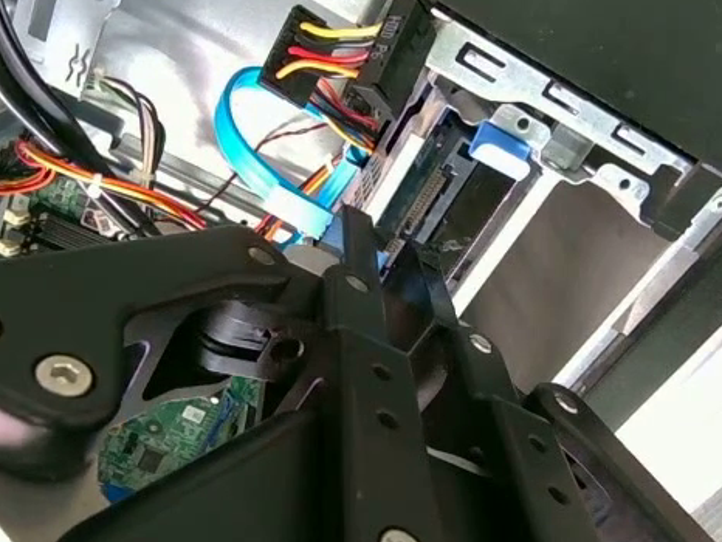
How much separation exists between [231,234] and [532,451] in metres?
0.064

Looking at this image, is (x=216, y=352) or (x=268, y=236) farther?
(x=268, y=236)

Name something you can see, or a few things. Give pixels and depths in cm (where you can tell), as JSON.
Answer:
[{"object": "power plug", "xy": [332, 61], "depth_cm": 15.4}, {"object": "blue data cable", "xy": [245, 157]}]

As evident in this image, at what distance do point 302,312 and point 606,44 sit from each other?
97mm

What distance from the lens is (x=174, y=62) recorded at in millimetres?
313

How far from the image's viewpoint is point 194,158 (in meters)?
0.338

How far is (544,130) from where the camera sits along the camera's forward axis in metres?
0.171

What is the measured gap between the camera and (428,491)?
75mm

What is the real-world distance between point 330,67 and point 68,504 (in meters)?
0.119

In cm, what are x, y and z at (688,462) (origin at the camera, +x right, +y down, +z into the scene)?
(23.9, 14.0, 45.0)

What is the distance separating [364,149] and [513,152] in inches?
2.97

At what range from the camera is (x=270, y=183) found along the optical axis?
0.174 metres

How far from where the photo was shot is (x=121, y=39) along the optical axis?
1.006ft

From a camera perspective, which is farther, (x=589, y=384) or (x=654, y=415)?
(x=654, y=415)

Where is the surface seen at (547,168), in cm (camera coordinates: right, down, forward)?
(5.3, -2.9, 17.9)

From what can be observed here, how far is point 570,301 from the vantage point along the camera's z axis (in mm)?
252

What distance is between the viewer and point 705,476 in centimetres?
45.7

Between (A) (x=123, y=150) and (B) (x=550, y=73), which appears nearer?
(B) (x=550, y=73)
